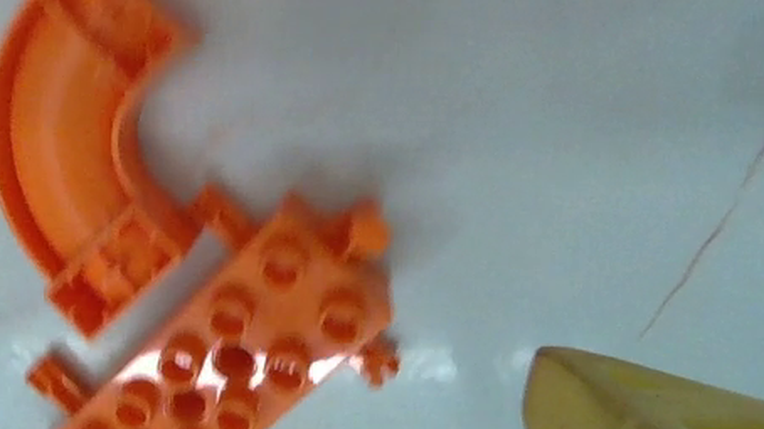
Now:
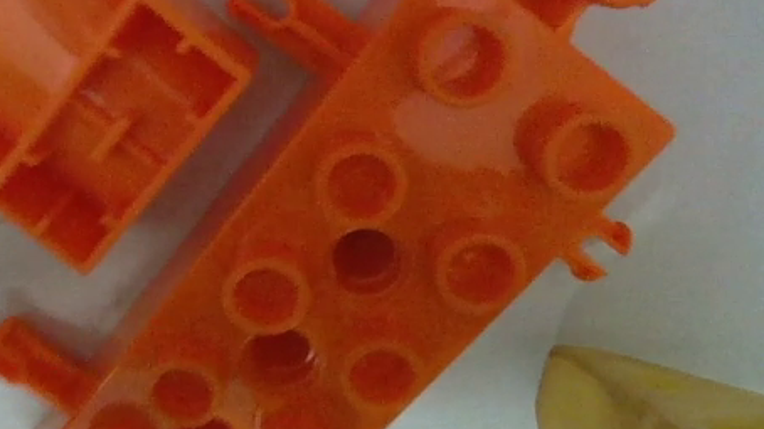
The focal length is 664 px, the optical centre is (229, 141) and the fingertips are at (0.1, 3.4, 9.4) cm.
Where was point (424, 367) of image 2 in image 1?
[255, 424]
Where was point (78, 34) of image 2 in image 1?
[102, 217]
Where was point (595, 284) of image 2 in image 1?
[375, 391]
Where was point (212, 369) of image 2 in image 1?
[149, 405]
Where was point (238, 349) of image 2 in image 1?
[164, 396]
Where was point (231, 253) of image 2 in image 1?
[165, 345]
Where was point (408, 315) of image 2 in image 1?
[249, 394]
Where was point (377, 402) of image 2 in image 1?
out of view
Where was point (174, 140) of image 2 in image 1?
[144, 279]
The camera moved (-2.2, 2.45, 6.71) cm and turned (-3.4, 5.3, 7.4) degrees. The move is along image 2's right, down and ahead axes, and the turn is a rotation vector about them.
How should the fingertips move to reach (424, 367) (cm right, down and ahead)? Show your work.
Same point in image 1: (255, 424)
Lens distortion: small
Without the rotation = (255, 424) rotated by (3.4, -5.3, -7.4) degrees = (227, 377)
Shift in x = 227 − 424 = -197 px
Pixels from centre = 227 − 229 = -2 px
Depth = (focal length × move right − pixels from centre × move ahead) / shift = (664 × (-2.2) − (-2) × 6.71) / (-197) = (-1460.8 − (-13.42)) / (-197) = -1447.38 / (-197) = 7.3 cm
Right of the camera = (x − centre x) × depth / focal length = (424 − 229) × 7.3 / 664 = 2.1 cm
Down from the camera = (y − centre y) × depth / focal length = (367 − 141) × 7.3 / 664 = 2.5 cm
Offset = (right, down, depth) − fingertips = (2.1, 2.5, 7.3) − (0.1, 3.4, 9.4) = (2.0, -0.9, -2.1) cm
Between the fingers? maybe
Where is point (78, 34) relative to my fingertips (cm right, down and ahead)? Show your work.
Same point in image 1: (102, 217)
Lens distortion: small
Without the rotation = (102, 217) rotated by (3.4, -5.3, -7.4) degrees = (47, 199)
Shift in y = 199 − 34 = 165 px
Pixels from centre = 199 − 141 = 58 px
Depth = (focal length × move down − pixels from centre × move ahead) / shift = (664 × 2.45 − 58 × 6.71) / 165 = (1626.8 − 389.18) / 165 = 1237.62 / 165 = 7.5 cm
Right of the camera = (x − centre x) × depth / focal length = (78 − 229) × 7.5 / 664 = -1.7 cm
Down from the camera = (y − centre y) × depth / focal length = (34 − 141) × 7.5 / 664 = -1.2 cm
Offset = (right, down, depth) − fingertips = (-1.7, -1.2, 7.5) − (0.1, 3.4, 9.4) = (-1.8, -4.6, -1.9) cm
Between the fingers? no
